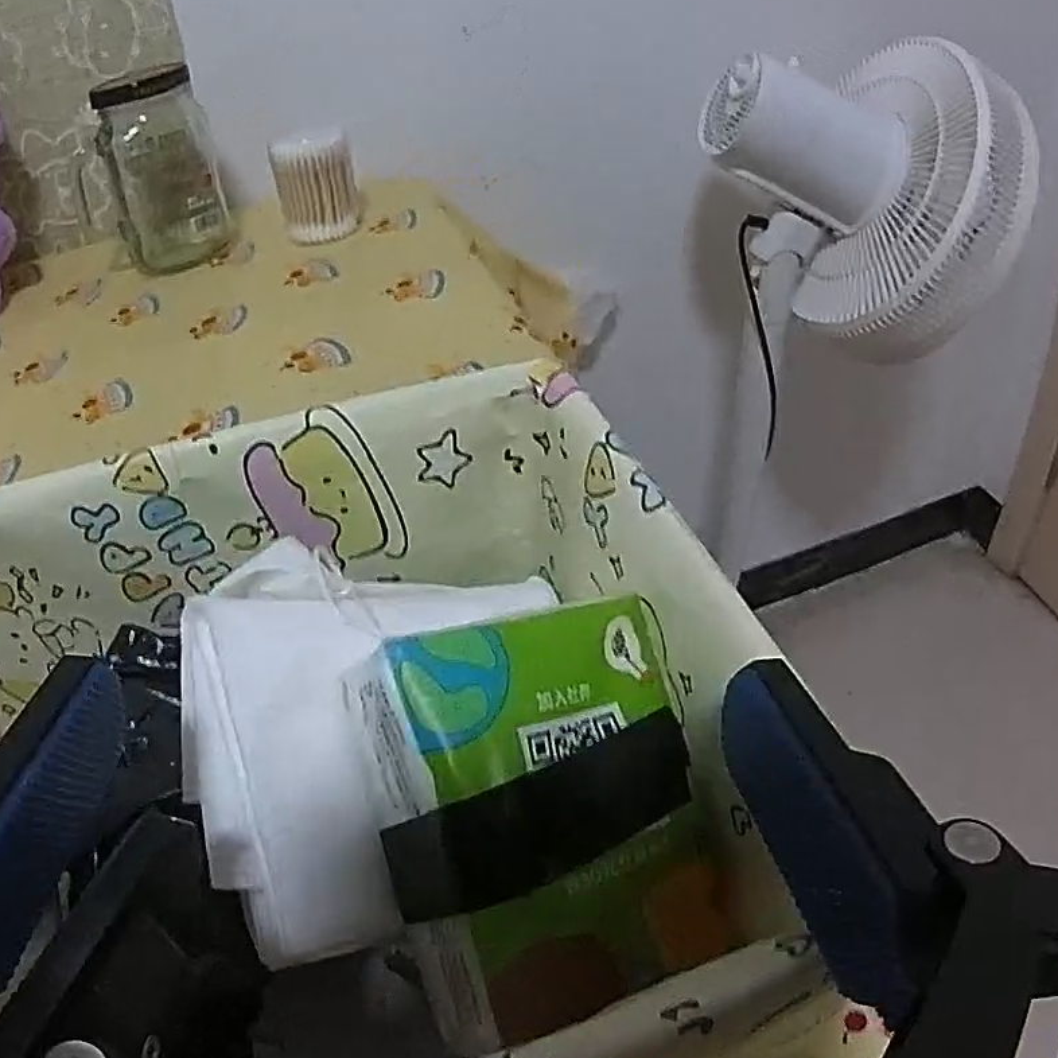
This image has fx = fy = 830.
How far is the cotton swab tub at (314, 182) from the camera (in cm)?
58.0
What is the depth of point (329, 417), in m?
0.193
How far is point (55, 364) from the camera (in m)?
0.470
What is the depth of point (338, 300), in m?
0.480
